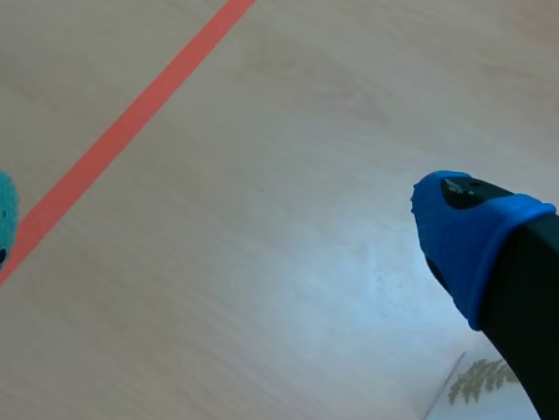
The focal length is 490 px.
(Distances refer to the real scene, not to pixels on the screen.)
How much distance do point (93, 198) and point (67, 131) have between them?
6.1 cm

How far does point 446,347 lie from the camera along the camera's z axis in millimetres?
337

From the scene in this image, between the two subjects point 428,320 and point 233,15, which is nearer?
point 428,320

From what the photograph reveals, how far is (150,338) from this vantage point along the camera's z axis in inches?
12.18

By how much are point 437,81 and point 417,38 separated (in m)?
0.050

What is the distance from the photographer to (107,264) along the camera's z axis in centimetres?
32.3

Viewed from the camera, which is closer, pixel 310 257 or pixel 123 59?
pixel 310 257

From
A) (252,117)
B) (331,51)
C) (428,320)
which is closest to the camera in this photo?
(428,320)

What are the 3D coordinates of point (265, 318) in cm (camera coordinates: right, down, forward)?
(-0.9, 7.1, 32.6)

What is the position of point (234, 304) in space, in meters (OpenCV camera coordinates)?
(-0.030, 0.062, 0.326)

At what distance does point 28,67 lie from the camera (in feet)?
1.221

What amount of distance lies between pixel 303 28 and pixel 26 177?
0.861 feet

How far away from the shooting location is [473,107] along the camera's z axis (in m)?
0.421

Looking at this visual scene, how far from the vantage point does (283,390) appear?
0.310 metres

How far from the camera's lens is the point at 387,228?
1.196 ft

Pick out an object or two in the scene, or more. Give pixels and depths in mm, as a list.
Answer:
- fern-like leaf (484, 391): 277 mm

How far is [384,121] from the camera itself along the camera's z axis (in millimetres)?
402

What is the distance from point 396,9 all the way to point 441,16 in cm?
4.4
